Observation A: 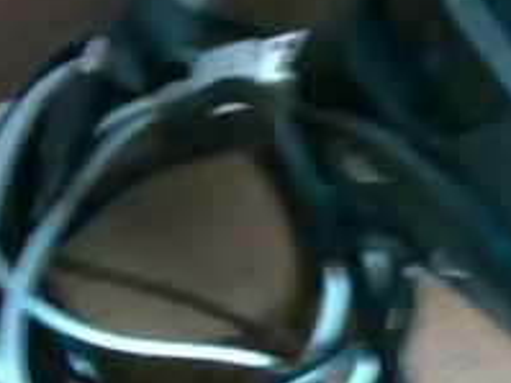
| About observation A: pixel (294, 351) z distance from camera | 20 centimeters |
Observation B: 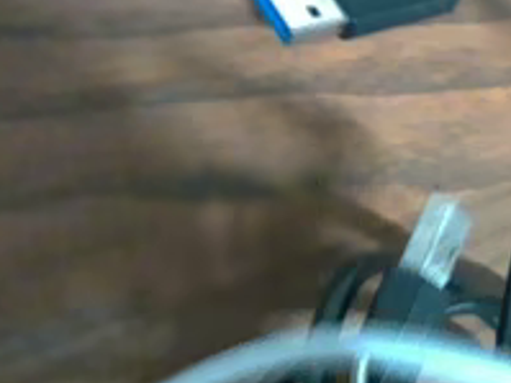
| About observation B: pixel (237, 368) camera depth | 14 centimeters |
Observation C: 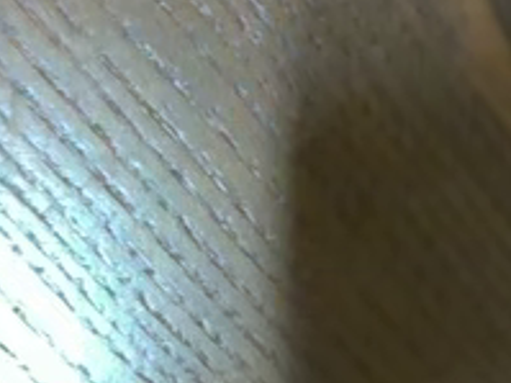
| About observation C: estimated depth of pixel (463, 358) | 13 centimeters |
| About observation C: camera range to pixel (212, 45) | 12 centimeters |
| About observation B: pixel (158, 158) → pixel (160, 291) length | 2 centimeters |
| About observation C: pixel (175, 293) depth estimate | 13 centimeters |
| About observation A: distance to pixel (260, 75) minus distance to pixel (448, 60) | 9 centimeters |
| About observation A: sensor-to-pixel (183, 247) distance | 20 centimeters |
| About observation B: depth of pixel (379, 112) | 17 centimeters |
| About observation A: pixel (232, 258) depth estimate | 20 centimeters |
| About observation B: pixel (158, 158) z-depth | 15 centimeters |
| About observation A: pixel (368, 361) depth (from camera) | 20 centimeters |
